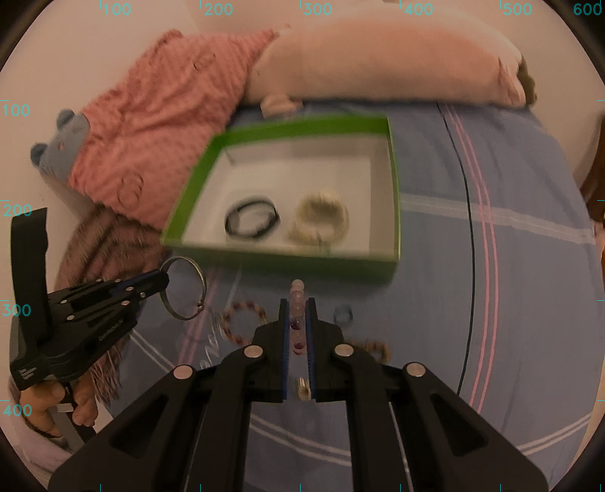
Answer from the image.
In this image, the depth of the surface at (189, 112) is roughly 36.7 centimetres.
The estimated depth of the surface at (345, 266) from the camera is 21.7 centimetres.
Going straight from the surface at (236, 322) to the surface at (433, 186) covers 31.7 centimetres.
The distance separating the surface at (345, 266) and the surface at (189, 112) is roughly 41.4 centimetres.
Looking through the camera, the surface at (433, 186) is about 27.9 centimetres away.
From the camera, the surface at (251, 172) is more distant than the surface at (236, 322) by 10.9 centimetres.
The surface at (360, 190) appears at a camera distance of 30.4 centimetres.
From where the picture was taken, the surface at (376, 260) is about 19.2 centimetres away.
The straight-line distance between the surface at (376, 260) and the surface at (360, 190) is 14.3 centimetres.
